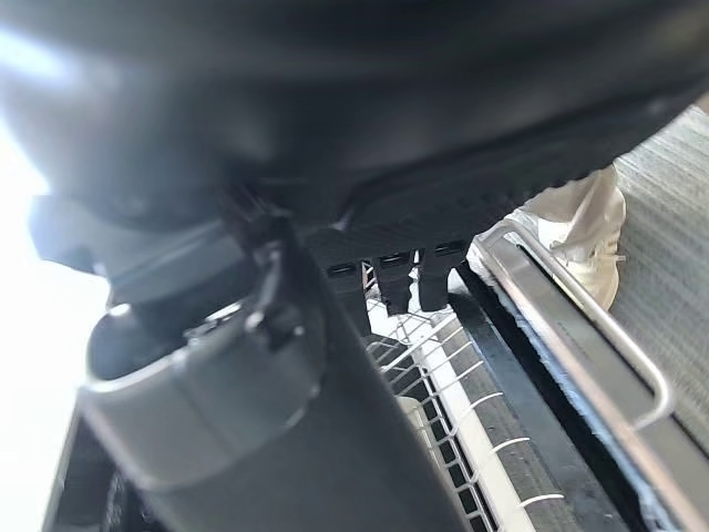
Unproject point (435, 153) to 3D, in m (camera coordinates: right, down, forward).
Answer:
(0.014, -0.021, 0.057)

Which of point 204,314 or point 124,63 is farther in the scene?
point 204,314

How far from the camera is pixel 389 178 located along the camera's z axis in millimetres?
60

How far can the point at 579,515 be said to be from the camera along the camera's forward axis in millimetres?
123

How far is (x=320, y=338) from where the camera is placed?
60 mm

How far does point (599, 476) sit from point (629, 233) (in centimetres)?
65.7

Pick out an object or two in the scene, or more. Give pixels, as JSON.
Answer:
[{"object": "rack", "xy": [465, 410]}]

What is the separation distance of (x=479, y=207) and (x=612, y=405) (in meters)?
0.107

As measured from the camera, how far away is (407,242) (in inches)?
3.51

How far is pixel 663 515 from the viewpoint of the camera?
107 mm

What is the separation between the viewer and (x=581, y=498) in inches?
4.83

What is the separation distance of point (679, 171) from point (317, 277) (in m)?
0.794

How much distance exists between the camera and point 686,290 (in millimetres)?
544

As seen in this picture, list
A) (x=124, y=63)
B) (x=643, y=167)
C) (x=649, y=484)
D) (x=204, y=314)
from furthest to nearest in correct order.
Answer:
(x=643, y=167) > (x=649, y=484) > (x=204, y=314) > (x=124, y=63)

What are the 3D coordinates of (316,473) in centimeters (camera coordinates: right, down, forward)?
(-0.7, 3.4, 5.8)

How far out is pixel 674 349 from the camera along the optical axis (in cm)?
54.2

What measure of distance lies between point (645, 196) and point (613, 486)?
0.690m
